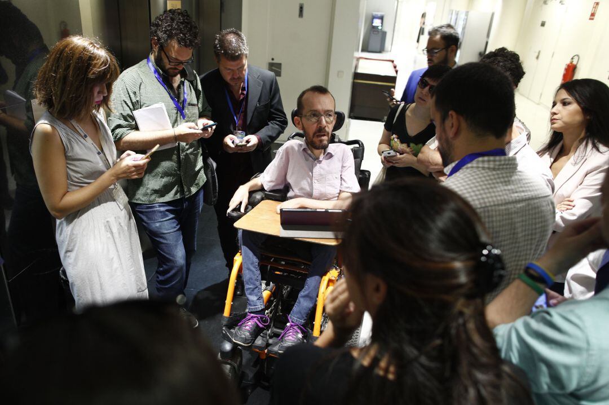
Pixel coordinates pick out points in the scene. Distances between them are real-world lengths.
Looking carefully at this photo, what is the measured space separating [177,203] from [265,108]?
40.9 inches

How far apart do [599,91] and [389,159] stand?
130 centimetres

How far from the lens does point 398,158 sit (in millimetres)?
2717

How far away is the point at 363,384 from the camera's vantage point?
2.67ft

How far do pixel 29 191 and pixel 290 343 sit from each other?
180 cm

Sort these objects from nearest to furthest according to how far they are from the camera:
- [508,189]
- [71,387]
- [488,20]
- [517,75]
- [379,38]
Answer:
[71,387], [508,189], [517,75], [488,20], [379,38]

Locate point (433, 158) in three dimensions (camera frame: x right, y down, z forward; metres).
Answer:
(0.77, -0.26, 2.43)

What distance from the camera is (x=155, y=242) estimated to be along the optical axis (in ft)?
8.59

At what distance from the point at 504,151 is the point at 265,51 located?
500cm

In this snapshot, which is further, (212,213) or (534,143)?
(534,143)

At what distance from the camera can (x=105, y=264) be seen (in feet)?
6.46

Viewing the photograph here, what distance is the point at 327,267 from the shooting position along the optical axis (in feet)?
8.07

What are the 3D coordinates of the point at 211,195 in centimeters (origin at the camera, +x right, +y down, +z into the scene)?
(-65, -5, 284)

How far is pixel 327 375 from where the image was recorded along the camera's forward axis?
0.86m

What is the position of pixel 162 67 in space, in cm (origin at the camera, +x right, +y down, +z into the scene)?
(-89, -84, 253)

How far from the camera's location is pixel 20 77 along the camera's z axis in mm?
2287

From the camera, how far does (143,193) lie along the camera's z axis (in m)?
2.52

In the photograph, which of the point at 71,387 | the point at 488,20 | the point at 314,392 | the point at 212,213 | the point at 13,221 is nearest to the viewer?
the point at 71,387

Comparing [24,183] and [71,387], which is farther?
[24,183]

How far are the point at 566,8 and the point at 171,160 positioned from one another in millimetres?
9399

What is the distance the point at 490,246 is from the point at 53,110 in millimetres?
1828

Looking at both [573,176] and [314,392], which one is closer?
[314,392]

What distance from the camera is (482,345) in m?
0.80
